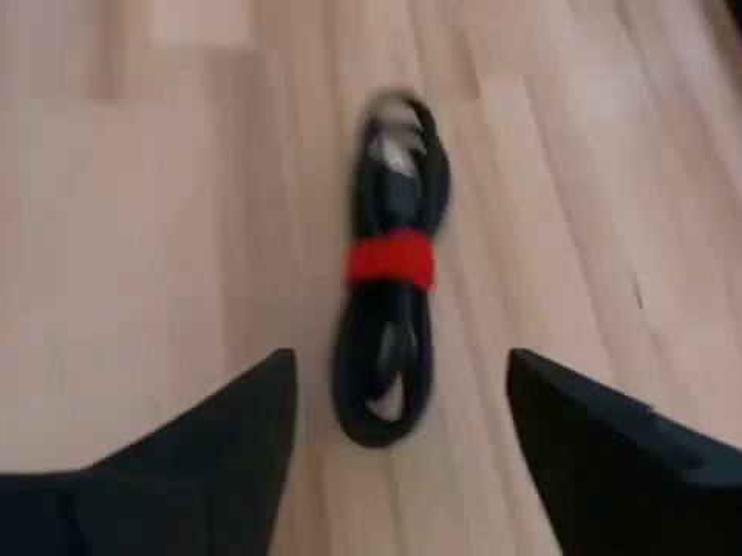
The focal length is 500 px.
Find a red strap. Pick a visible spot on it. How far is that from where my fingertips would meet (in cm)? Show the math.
Where the fingertips would meet: pixel (409, 366), depth ≈ 10.9 cm
Red strap: pixel (390, 257), depth ≈ 16.6 cm
Forward = object depth - fingertip depth = 16.6 - 10.9 = 5.7 cm
Right of the fingertips ≈ -0.1 cm
Down from the fingertips ≈ -2.7 cm
Total distance = √(forward² + right² + down²) = √(5.7² + (-0.1)² + (-2.7)²) = 6.3 cm
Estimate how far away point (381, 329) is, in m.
0.165
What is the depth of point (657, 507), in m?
0.061
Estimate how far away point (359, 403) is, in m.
0.160
